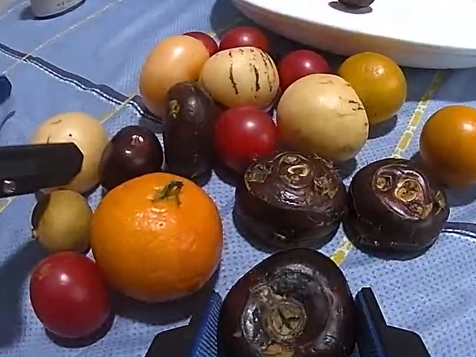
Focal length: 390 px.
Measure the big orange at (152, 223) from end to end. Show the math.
Real size ≈ 4.1 cm
Endpoints: (139, 176), (174, 298)
Size in the image = √((174 − 139)² + (298 − 176)²) = 127 px
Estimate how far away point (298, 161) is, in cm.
15.1
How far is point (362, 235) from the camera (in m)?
0.147
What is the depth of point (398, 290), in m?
0.138
